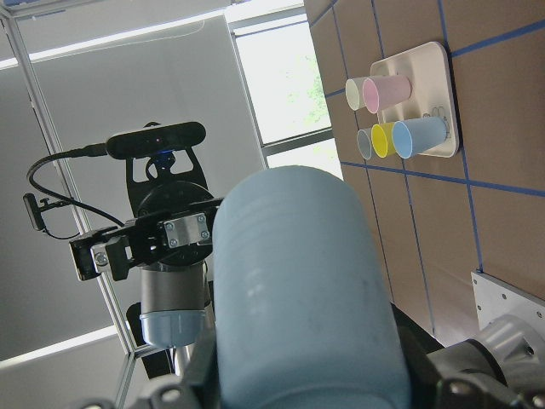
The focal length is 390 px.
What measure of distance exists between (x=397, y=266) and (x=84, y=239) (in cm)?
109.1

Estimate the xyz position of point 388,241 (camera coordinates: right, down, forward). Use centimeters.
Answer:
(34.6, 12.3, 122.5)

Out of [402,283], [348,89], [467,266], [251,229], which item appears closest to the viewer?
[251,229]

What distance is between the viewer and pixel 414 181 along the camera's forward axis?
0.96 metres

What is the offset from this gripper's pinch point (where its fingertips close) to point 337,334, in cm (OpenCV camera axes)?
(0.5, -2.6, -5.9)

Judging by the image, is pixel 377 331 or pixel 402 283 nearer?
pixel 377 331

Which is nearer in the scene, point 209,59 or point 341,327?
point 341,327

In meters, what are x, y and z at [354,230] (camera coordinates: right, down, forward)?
(0.025, 0.009, 0.129)

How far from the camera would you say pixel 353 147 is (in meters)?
1.28

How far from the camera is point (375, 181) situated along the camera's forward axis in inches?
46.63

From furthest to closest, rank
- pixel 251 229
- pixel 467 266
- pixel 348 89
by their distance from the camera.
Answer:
pixel 348 89, pixel 467 266, pixel 251 229

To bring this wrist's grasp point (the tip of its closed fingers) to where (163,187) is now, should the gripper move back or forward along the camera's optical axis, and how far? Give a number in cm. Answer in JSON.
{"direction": "forward", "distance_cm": 16.6}

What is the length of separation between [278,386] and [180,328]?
38.2cm

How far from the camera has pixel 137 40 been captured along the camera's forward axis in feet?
7.66

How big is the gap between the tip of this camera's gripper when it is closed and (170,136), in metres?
0.25

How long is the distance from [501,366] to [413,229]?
42.7 cm

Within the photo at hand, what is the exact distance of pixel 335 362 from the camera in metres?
0.10

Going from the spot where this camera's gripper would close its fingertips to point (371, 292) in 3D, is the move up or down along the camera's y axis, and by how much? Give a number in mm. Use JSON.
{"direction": "up", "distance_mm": 33}

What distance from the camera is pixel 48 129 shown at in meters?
1.29

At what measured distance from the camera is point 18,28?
4.104 ft

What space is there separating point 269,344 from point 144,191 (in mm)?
282

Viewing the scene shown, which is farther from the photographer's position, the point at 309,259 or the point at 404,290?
the point at 404,290

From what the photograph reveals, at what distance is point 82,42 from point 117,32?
0.679ft

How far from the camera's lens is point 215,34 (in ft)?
7.91

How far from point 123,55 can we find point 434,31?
209.0 cm

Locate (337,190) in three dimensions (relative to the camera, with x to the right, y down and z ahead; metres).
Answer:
(0.022, -0.004, 0.141)

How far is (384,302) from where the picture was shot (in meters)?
0.12
